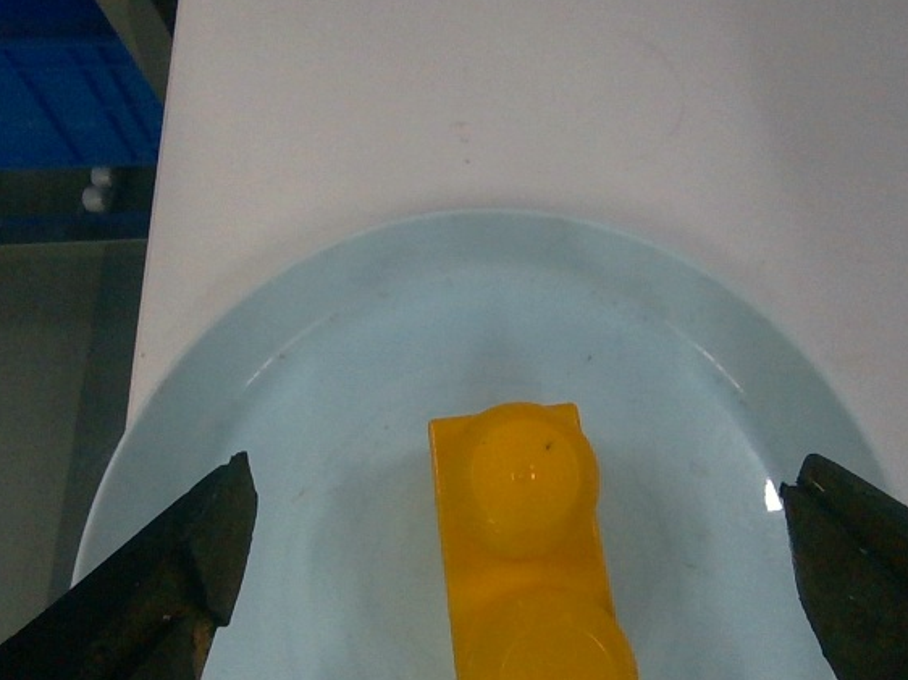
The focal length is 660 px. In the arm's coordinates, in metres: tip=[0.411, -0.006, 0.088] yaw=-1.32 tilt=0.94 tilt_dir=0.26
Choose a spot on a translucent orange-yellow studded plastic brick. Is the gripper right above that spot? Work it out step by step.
Translucent orange-yellow studded plastic brick: at (532, 570)
Going straight down, the gripper lands at: (512, 497)
Error right in the picture: about 0.003 m
Error up in the picture: about -0.011 m
Picture right, in the arm's axes = (cos(yaw), sin(yaw)) = (cos(-1.32), sin(-1.32)) = (0.248, -0.969)
Picture up, in the arm's axes = (-sin(yaw), cos(yaw)) = (0.969, 0.248)
Move = error right * picture right + error up * picture up = 0.003 * (0.248, -0.969) + (-0.011) * (0.969, 0.248) = (-0.010, -0.006) m
Goal = tip + move = (0.411, -0.006) + (-0.010, -0.006) = (0.401, -0.012) m
Distance to move = sqrt((-0.010)^2 + (-0.006)^2) = 0.012 m
Lined up (within 0.02 m)? 0.012 < 0.02, so yes
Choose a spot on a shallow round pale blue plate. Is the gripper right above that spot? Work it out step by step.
Shallow round pale blue plate: at (319, 409)
Going straight down, the gripper lands at: (512, 497)
Error right in the picture: about -0.044 m
Error up in the picture: about 0.032 m
Picture right, in the arm's axes = (cos(yaw), sin(yaw)) = (cos(-1.32), sin(-1.32)) = (0.248, -0.969)
Picture up, in the arm's axes = (-sin(yaw), cos(yaw)) = (0.969, 0.248)
Move = error right * picture right + error up * picture up = -0.044 * (0.248, -0.969) + 0.032 * (0.969, 0.248) = (0.020, 0.051) m
Goal = tip + move = (0.411, -0.006) + (0.020, 0.051) = (0.431, 0.045) m
Distance to move = sqrt(0.020^2 + 0.051^2) = 0.055 m
Lined up (within 0.02 m)? 0.055 >= 0.02, so no
